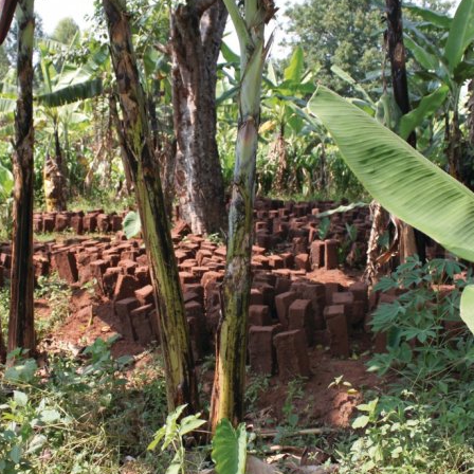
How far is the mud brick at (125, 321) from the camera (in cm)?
475.4
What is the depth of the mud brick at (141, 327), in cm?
468.4
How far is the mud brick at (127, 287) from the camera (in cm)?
533.2
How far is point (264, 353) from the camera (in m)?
3.98
